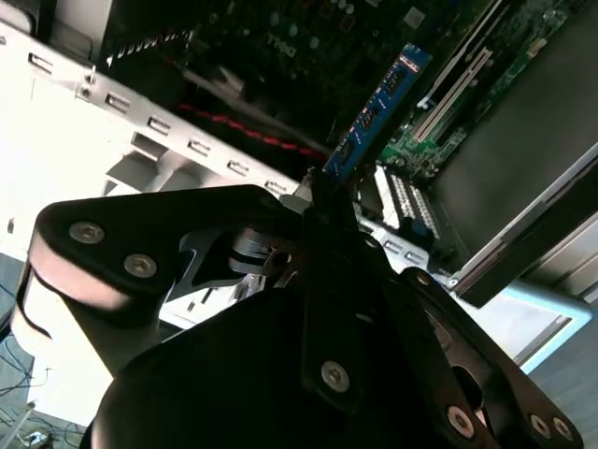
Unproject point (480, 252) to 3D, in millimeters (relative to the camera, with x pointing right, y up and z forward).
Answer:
(108, -18, 217)

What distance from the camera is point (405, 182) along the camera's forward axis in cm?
34.8

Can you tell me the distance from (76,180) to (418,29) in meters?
0.37

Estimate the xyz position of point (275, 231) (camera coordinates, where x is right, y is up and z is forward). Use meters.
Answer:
(-0.007, -0.003, 0.113)

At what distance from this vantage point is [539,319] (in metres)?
0.44

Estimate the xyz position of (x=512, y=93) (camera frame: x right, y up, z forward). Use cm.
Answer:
(17.7, 10.6, 30.3)

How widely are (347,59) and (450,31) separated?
8.5cm

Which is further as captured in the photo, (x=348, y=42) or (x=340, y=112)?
(x=340, y=112)

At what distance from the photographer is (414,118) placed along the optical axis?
322 millimetres

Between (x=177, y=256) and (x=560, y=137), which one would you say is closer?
(x=177, y=256)

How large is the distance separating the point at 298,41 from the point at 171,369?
0.969 ft

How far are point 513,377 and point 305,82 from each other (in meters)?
0.28

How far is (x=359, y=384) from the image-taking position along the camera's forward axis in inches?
2.64

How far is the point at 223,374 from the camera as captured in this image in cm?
6.5

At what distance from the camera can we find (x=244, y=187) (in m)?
0.12

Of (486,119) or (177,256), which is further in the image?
(486,119)

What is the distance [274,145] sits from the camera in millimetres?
198

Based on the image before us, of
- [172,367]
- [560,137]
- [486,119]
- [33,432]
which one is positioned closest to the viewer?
[172,367]

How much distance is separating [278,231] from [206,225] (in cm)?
2.6

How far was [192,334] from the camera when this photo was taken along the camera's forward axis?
69 millimetres

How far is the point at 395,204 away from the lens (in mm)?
289

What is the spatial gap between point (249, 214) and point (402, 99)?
0.274ft

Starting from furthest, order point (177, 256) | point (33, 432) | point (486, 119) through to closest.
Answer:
point (33, 432), point (486, 119), point (177, 256)
